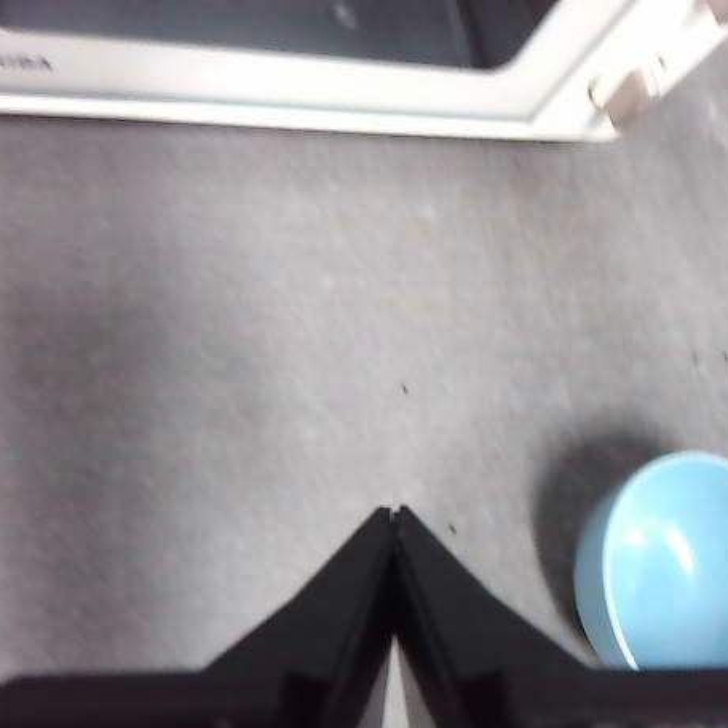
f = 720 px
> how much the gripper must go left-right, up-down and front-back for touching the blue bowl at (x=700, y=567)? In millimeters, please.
160 millimeters right; 153 millimeters down; 219 millimeters forward
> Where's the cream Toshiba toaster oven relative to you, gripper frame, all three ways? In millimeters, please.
55 millimeters left; 87 millimeters up; 241 millimeters forward
